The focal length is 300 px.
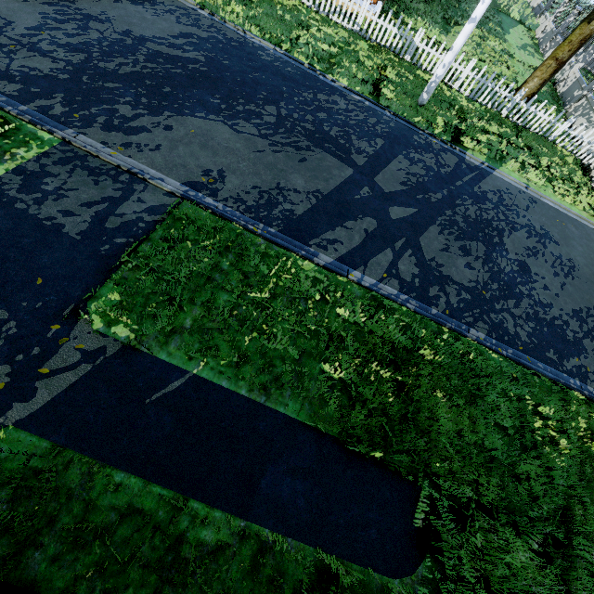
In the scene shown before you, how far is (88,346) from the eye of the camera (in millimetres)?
3750

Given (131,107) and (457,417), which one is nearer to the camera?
(457,417)

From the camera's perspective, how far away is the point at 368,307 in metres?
5.37

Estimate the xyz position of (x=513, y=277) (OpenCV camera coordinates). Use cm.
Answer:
(538, -47, 738)

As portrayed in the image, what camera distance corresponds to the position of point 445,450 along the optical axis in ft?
14.7

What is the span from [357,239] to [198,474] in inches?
197

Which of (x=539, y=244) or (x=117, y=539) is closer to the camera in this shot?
(x=117, y=539)

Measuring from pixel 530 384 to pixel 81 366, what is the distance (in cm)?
754

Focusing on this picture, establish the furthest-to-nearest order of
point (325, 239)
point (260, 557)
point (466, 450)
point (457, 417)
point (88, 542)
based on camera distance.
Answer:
1. point (325, 239)
2. point (457, 417)
3. point (466, 450)
4. point (260, 557)
5. point (88, 542)

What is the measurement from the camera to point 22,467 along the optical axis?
305 cm

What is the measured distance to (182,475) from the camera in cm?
342

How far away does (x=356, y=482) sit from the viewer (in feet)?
13.1

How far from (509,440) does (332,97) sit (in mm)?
9603

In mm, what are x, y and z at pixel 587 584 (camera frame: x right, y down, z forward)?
(4013, 3975, 4109)

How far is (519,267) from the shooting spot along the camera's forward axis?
7.65 meters

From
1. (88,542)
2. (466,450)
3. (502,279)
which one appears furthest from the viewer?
(502,279)

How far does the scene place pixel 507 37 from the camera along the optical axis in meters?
19.1

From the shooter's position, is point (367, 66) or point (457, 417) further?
point (367, 66)

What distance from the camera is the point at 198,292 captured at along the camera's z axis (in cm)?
459

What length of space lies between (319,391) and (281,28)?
11580 mm

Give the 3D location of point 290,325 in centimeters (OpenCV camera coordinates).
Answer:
(-11, 46, 481)

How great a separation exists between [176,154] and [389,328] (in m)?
5.34

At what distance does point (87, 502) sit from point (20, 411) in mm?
1239
